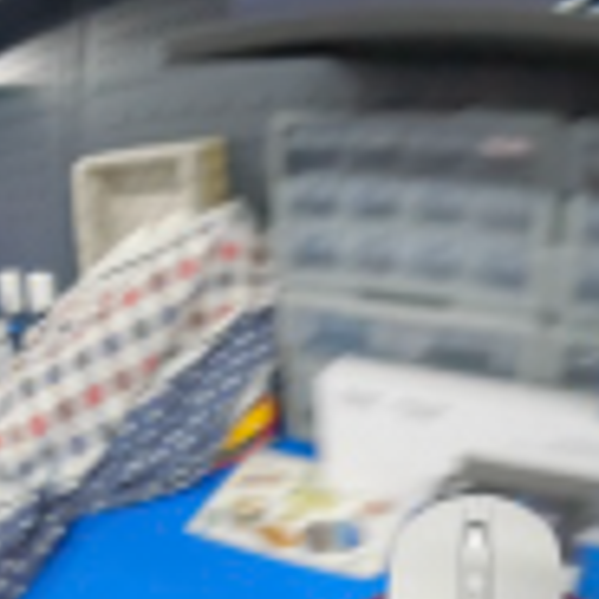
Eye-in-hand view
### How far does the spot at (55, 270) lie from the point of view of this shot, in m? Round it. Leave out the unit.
1.10

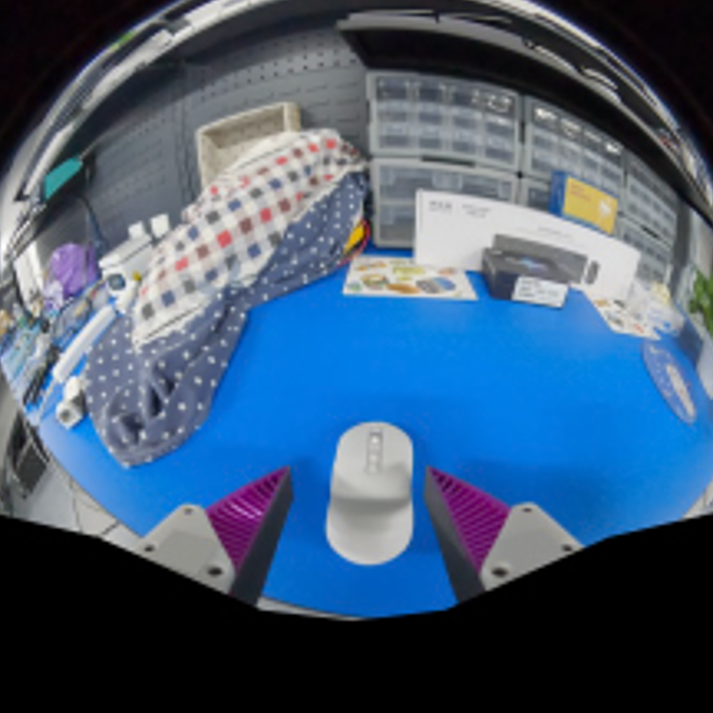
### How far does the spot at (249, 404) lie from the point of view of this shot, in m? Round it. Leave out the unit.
0.29

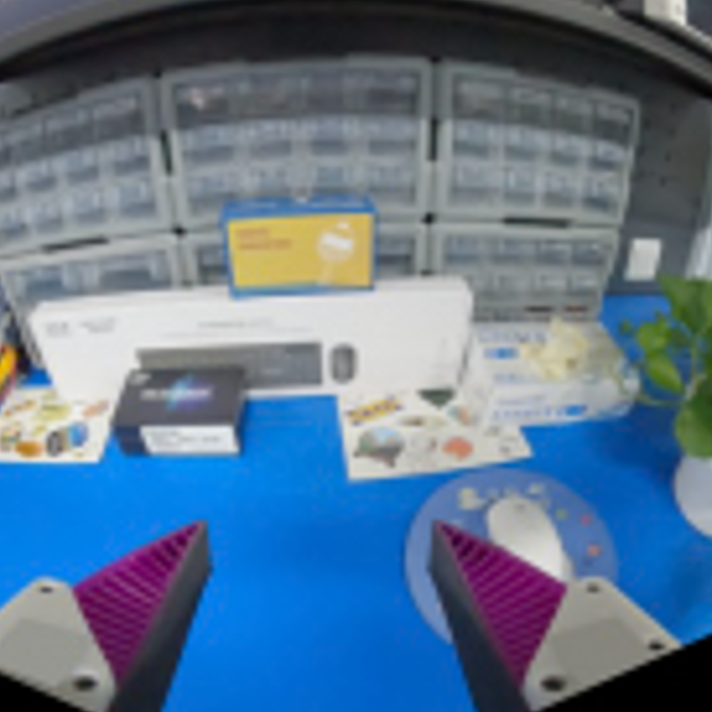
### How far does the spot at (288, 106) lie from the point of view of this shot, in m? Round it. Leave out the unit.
0.41

